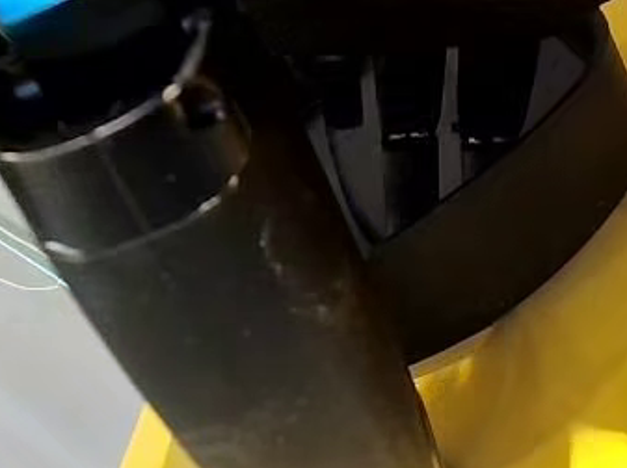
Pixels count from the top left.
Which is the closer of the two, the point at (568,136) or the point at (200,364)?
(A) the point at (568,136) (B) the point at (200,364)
(B) the point at (200,364)
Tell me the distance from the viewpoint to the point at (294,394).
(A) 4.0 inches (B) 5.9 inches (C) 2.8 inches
(C) 2.8 inches
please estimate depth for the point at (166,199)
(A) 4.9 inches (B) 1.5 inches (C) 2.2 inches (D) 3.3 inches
(C) 2.2 inches
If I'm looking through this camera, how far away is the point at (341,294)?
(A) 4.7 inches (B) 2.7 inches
(B) 2.7 inches
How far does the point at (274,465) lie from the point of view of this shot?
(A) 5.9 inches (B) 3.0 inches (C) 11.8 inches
(B) 3.0 inches
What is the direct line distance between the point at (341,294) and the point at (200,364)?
0.7 inches
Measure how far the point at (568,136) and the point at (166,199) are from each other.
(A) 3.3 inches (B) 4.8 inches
(A) 3.3 inches
